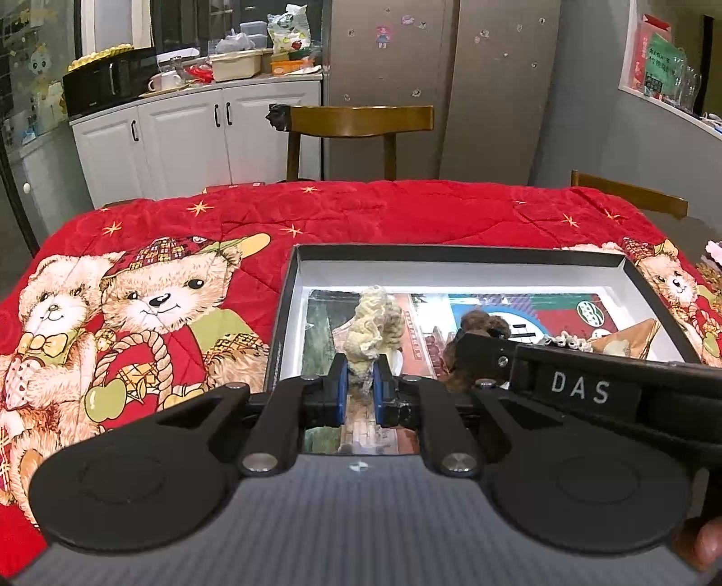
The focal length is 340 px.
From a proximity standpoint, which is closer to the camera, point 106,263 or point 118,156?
point 106,263

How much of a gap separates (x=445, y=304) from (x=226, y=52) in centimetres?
161.3

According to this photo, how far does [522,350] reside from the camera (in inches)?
3.98

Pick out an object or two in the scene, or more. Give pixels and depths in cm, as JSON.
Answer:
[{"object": "cream crocheted scrunchie", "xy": [375, 327], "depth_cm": 14.6}]

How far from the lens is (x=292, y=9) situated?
4.063 feet

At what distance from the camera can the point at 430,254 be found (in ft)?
0.848

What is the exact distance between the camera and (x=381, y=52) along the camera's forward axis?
0.971 meters

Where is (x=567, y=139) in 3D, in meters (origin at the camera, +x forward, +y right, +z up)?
(1.138, 0.868, 0.607)

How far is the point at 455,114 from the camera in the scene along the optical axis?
1.149 metres

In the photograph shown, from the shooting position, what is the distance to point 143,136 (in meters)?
1.296

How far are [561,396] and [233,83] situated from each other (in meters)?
1.634

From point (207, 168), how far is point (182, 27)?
0.975 meters

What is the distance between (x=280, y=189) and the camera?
401 mm

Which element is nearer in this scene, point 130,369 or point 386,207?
point 130,369

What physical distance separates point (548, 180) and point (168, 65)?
1.999 m

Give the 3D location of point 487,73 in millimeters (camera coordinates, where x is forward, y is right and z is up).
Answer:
(1046, 478, 804)

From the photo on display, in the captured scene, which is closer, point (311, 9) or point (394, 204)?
point (394, 204)

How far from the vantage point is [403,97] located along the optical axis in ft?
3.592
